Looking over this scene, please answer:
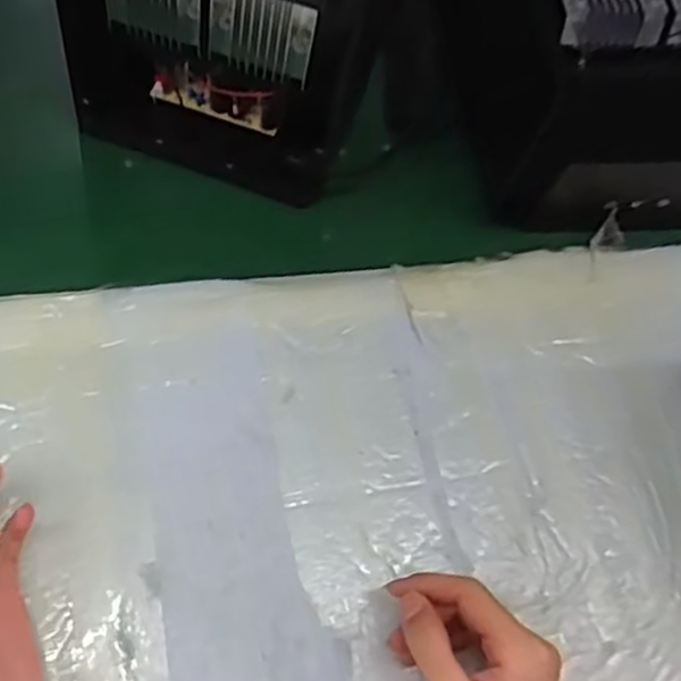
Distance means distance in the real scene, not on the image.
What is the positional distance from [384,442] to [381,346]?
0.064 meters

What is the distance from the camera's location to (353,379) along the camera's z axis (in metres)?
0.501

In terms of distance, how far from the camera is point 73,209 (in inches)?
21.24

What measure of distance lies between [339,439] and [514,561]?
0.400ft

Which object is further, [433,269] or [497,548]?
[433,269]

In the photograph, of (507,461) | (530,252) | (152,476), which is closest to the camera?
(152,476)

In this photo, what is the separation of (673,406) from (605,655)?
168mm

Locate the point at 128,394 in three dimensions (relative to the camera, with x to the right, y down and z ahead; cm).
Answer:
(-13.2, 3.3, 46.3)

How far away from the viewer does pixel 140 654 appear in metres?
0.406

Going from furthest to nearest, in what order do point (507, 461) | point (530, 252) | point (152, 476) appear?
1. point (530, 252)
2. point (507, 461)
3. point (152, 476)

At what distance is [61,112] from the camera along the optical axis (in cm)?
58.5

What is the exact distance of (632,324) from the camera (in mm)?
555

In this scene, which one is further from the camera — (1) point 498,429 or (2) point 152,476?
(1) point 498,429

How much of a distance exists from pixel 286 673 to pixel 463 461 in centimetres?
16.6

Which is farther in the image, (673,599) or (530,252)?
(530,252)

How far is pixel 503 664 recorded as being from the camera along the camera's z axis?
38.7 cm

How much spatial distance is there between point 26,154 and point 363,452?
330 mm

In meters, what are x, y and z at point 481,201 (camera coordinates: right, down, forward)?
(0.094, -0.097, 0.580)

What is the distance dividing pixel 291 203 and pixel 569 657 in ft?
1.103

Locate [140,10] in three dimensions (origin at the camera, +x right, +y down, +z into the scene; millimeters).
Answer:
(-129, -209, 488)

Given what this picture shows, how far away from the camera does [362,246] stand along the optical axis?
0.571 m

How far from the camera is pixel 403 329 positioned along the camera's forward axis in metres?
0.522

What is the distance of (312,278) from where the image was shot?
527mm
